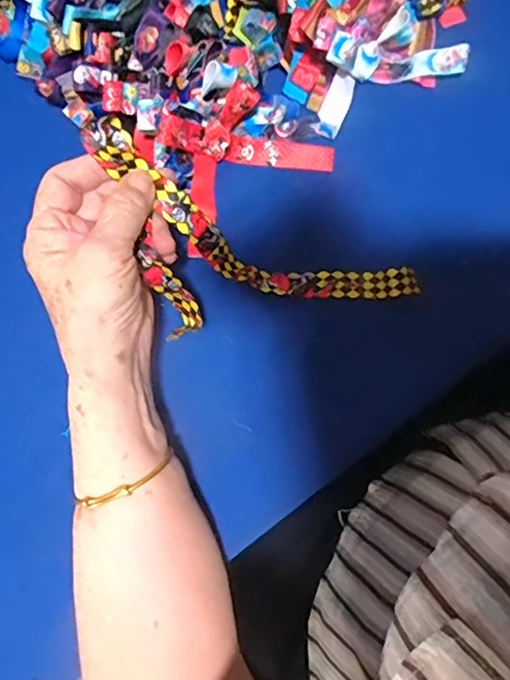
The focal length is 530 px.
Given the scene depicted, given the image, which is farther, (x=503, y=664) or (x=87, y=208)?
(x=87, y=208)

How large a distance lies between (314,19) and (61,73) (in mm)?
195

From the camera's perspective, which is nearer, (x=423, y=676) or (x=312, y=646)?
(x=423, y=676)

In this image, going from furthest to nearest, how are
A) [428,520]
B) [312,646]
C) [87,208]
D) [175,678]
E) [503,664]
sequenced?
1. [312,646]
2. [428,520]
3. [87,208]
4. [175,678]
5. [503,664]

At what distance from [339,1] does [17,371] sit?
385 mm

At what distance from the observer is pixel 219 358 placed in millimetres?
393

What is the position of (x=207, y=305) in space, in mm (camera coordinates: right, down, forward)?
(-35, -26, 395)

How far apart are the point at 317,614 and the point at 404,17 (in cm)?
47.0

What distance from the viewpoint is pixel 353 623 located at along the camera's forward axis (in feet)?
1.232

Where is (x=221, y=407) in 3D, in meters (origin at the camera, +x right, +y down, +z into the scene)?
(-0.025, 0.049, 0.390)

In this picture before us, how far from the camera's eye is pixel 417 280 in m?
0.398

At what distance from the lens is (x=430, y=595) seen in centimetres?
22.8

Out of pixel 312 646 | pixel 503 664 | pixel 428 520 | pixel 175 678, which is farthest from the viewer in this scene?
pixel 312 646

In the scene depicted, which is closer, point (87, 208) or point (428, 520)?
point (87, 208)

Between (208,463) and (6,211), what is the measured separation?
0.845 feet

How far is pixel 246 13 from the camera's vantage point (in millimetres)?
438

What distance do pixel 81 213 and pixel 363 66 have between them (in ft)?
0.841

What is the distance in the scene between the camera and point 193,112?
406 millimetres

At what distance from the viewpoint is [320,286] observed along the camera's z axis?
15.84 inches

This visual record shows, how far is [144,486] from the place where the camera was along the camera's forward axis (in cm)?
31.0

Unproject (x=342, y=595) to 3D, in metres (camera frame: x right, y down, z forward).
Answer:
(0.065, 0.190, 0.394)

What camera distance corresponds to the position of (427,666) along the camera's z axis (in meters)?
0.207

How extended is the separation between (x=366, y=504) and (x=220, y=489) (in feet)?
0.423
